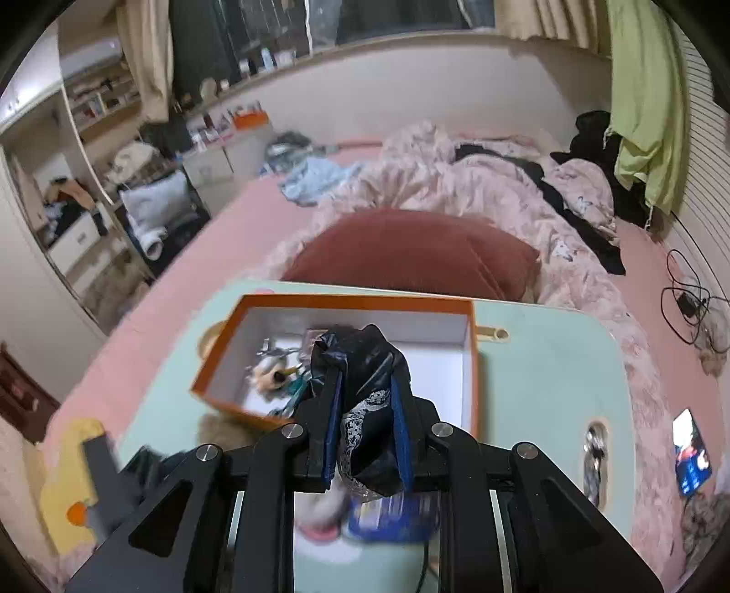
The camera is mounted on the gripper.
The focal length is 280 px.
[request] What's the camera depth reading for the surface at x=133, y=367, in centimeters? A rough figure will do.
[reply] Roughly 57 cm
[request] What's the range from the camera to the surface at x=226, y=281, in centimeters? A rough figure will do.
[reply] Roughly 73 cm
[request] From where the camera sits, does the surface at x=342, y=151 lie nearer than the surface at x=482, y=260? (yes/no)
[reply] No
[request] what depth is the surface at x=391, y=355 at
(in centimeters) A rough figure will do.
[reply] Roughly 11 cm
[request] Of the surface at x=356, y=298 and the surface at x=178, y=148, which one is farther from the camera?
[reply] The surface at x=178, y=148
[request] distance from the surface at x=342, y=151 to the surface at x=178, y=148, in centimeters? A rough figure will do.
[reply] Roughly 117 cm
